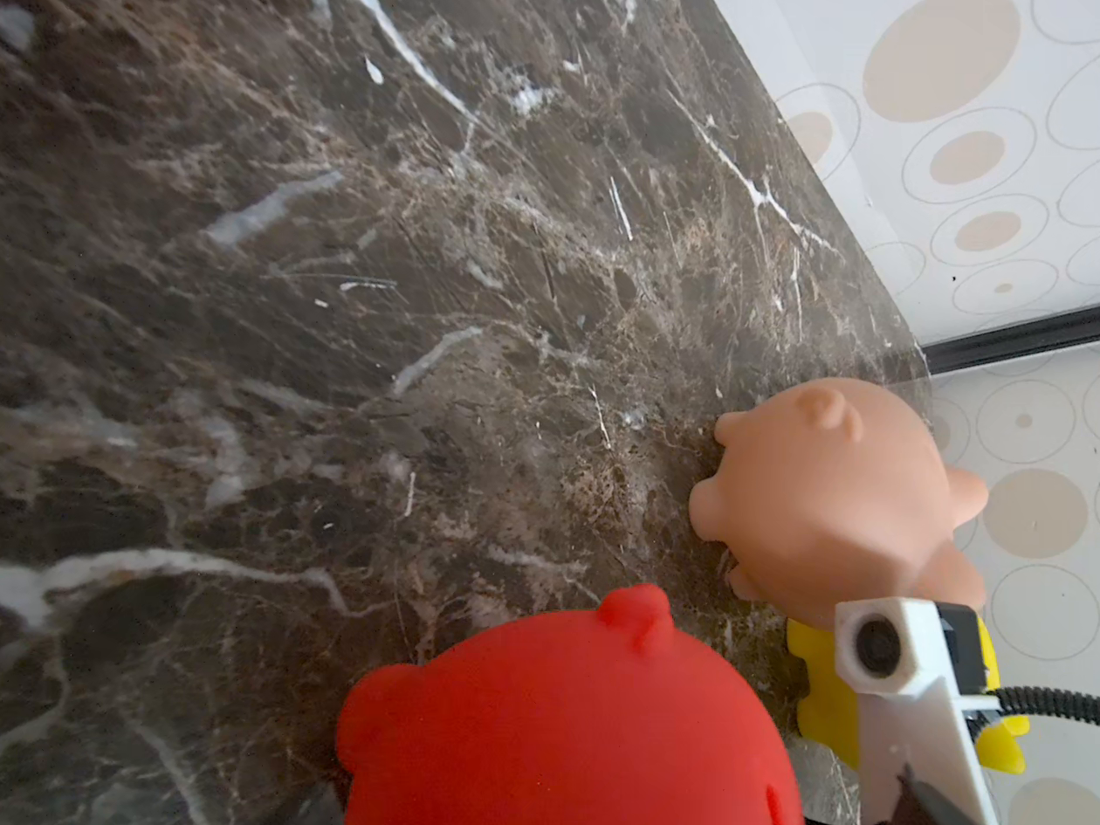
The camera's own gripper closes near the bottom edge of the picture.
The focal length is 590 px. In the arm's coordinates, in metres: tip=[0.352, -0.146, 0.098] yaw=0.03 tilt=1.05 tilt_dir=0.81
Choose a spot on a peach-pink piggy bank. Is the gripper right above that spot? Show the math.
Peach-pink piggy bank: at (832, 501)
Where the gripper would land: (363, 748)
Offset right in the image ~ 0.162 m
Offset up in the image ~ 0.070 m
Image right, in the arm's axes = (cos(yaw), sin(yaw)) = (cos(0.03), sin(0.03)) = (1.000, 0.030)
Image up, in the arm's axes = (-sin(yaw), cos(yaw)) = (-0.030, 1.000)
Move = offset right * image right + offset up * image up = 0.162 * (1.000, 0.030) + 0.070 * (-0.030, 1.000) = (0.160, 0.075) m
Goal = tip + move = (0.352, -0.146) + (0.160, 0.075) = (0.512, -0.071) m
Length of the move = sqrt(0.160**2 + 0.075**2) = 0.177 m
Lined up (within 0.02 m)? 0.177 >= 0.02, so no
